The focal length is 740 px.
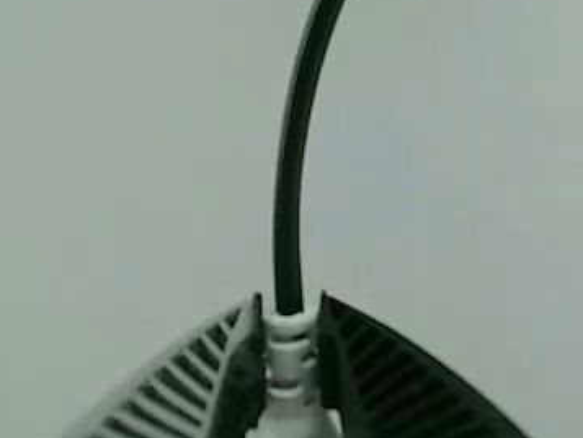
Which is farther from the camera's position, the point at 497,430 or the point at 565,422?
the point at 565,422

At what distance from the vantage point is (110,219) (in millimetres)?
556

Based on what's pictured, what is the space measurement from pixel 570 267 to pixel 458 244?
100mm

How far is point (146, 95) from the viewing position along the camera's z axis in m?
0.559

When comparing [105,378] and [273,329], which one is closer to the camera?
[273,329]

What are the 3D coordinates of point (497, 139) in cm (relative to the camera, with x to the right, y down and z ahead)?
(16.6, -6.4, 58.3)

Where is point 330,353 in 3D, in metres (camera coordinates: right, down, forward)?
(0.006, 0.022, 0.121)

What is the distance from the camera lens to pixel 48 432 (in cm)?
54.7

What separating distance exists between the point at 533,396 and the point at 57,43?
1.472 ft

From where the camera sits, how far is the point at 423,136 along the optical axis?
573mm

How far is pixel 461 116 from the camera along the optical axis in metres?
0.579

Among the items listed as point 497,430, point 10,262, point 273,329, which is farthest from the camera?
point 10,262

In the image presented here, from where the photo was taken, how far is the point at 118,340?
562 mm

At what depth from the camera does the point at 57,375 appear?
552mm

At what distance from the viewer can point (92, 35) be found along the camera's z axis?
0.544 m

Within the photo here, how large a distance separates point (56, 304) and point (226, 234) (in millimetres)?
131

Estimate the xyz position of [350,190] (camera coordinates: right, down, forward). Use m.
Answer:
(0.045, -0.022, 0.562)

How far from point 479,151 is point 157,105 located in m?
0.254

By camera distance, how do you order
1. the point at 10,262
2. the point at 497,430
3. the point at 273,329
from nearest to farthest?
1. the point at 497,430
2. the point at 273,329
3. the point at 10,262

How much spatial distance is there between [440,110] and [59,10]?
29.3 cm

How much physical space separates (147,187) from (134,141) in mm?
35

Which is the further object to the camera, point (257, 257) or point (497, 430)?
point (257, 257)

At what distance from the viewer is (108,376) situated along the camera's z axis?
55.3 centimetres
